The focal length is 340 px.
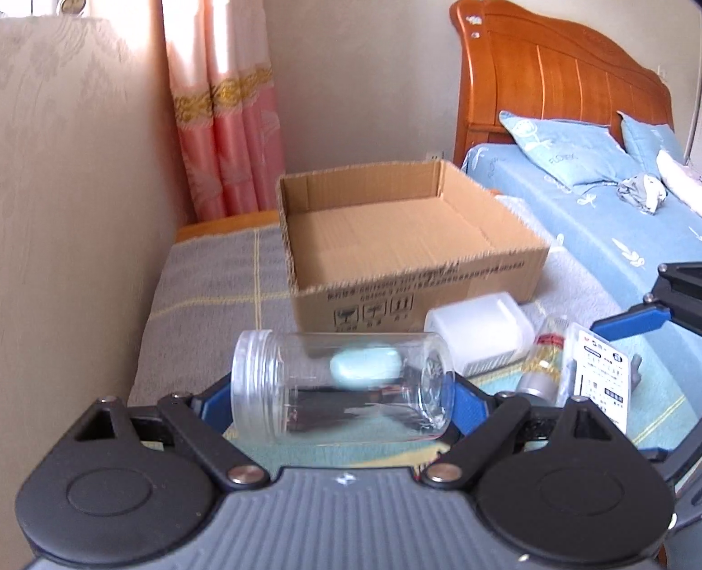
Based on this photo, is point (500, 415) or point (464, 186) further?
point (464, 186)

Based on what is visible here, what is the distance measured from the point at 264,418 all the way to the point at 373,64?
1.299 meters

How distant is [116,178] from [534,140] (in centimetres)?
122.9

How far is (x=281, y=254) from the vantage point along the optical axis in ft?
1.379

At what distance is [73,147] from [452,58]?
52.70 inches

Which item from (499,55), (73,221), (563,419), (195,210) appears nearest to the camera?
(563,419)

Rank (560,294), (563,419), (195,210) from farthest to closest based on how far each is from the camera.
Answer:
(195,210) > (560,294) > (563,419)

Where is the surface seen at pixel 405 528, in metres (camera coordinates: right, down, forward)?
(0.009, 0.038, 0.042)

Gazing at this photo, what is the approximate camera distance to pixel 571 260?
0.408 m

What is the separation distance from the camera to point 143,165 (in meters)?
0.406

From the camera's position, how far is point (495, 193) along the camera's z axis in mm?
559

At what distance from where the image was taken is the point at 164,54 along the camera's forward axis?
45.1 cm

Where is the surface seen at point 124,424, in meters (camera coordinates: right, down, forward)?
(-0.062, 0.038, 0.070)

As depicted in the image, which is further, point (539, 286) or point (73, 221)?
point (539, 286)

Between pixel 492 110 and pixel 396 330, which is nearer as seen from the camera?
pixel 396 330

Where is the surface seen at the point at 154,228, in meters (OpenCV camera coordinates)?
(-0.292, -0.086, 0.435)

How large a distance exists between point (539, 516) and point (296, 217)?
0.456m

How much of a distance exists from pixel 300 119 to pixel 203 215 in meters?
0.744

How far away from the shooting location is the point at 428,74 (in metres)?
1.119

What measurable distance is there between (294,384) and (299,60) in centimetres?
122.8

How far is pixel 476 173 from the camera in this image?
1.138m

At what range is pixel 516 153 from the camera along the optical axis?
1.087 metres

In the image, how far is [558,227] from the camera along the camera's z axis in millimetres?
775
